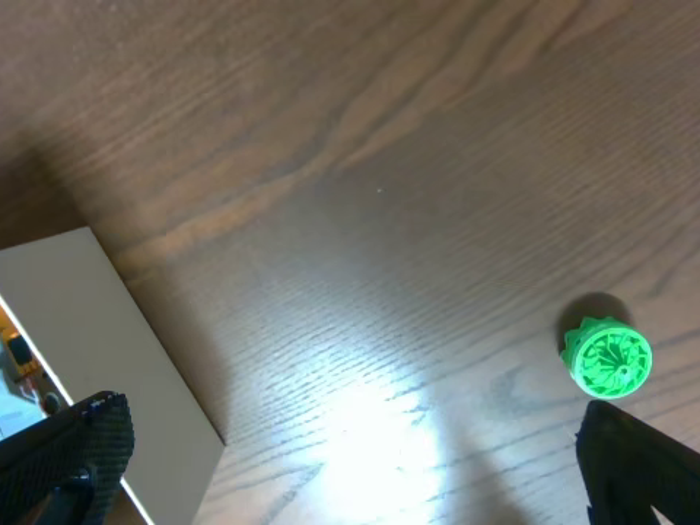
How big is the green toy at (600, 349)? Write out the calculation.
True size ≈ 5.4 cm
Endpoints: (579, 328), (637, 387)
Apparent size = √((637 - 579)² + (387 - 328)²) = 83 px
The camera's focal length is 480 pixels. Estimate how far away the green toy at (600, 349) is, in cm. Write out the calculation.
Distance from the camera = focal length × true size / apparent size = 480 × 5.4 / 83 = 31.2 cm
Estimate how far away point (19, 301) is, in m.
0.233
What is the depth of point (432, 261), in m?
0.321
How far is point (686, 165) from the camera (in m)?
0.306
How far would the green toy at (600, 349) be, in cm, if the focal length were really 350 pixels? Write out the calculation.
Distance from the camera = focal length × true size / apparent size = 350 × 5.4 / 83 = 22.8 cm
